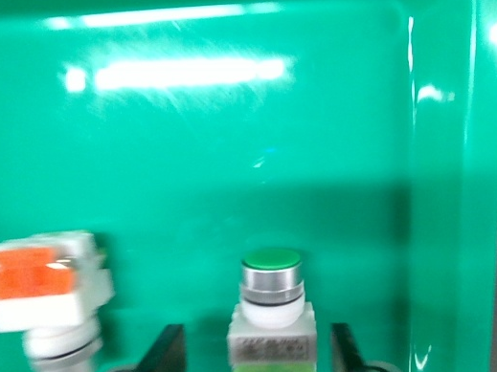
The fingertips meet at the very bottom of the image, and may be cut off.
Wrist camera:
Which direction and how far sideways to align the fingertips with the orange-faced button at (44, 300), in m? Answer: Estimate: 0.086 metres left.
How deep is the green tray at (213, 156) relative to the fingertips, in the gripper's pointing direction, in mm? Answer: Around 8 millimetres forward.
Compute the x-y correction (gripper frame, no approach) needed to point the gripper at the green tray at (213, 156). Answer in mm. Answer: Move 20 millimetres left and 89 millimetres up.
